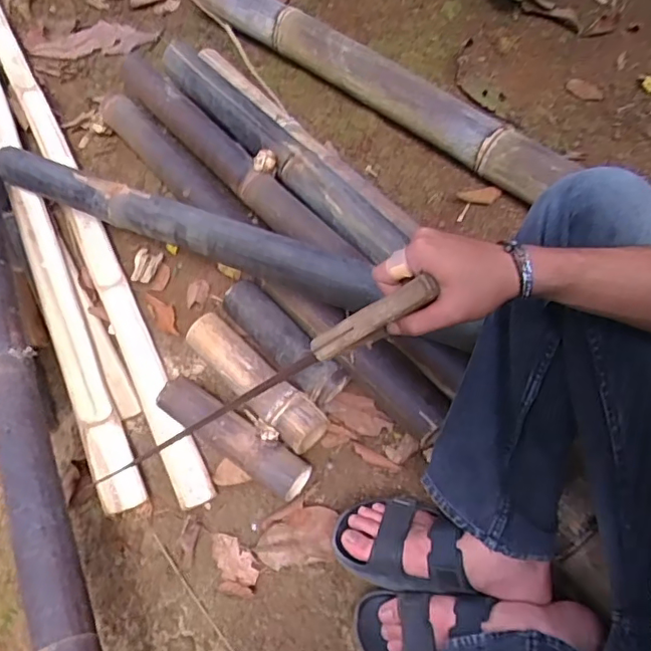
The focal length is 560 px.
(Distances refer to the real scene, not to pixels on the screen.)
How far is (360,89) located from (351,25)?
0.942 feet

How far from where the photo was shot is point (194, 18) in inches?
49.89

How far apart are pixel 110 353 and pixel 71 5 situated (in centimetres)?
98.8

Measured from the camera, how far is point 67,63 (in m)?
1.250

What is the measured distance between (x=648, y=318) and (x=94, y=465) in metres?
0.695

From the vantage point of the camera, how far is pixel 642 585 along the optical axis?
471 mm

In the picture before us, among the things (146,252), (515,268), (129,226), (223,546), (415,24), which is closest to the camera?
(515,268)

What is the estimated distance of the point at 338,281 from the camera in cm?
73.3

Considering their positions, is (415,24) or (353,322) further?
(415,24)

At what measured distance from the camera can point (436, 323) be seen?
17.61 inches

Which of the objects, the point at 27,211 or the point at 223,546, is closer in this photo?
the point at 223,546

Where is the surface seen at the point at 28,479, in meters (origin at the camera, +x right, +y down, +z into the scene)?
(-0.342, 0.177, 0.647)

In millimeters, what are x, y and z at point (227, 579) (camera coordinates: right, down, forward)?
(-127, 328, 726)

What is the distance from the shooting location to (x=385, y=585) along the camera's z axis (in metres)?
0.683

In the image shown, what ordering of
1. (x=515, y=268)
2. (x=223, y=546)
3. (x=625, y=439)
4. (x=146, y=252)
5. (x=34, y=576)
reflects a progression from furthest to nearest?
(x=146, y=252)
(x=223, y=546)
(x=34, y=576)
(x=625, y=439)
(x=515, y=268)

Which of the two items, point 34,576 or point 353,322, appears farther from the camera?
point 34,576

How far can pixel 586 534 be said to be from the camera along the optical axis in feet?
2.159

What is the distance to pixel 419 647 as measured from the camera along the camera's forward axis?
25.09 inches

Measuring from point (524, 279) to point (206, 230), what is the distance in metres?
0.514

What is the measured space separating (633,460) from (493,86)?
811mm

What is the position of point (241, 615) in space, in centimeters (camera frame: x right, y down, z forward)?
(-10.5, 36.3, 70.5)

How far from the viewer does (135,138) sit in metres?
1.088

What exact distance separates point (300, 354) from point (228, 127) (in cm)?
45.6
